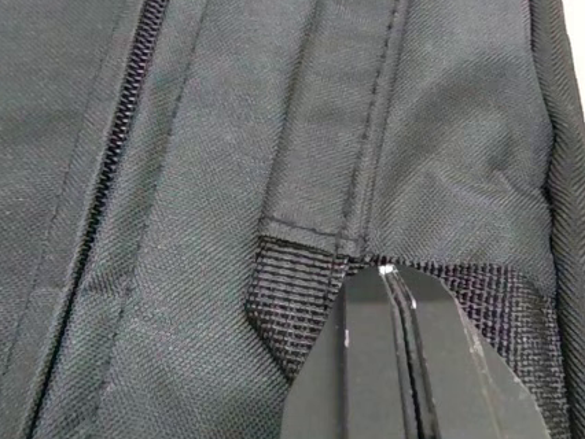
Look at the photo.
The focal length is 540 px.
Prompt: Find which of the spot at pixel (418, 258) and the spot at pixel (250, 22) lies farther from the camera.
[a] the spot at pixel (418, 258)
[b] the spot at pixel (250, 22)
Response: [b]

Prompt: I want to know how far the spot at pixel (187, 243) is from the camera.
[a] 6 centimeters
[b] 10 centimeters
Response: [b]

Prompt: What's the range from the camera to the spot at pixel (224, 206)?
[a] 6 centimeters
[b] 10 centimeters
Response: [b]

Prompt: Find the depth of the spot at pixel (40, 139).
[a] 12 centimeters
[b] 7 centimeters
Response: [a]

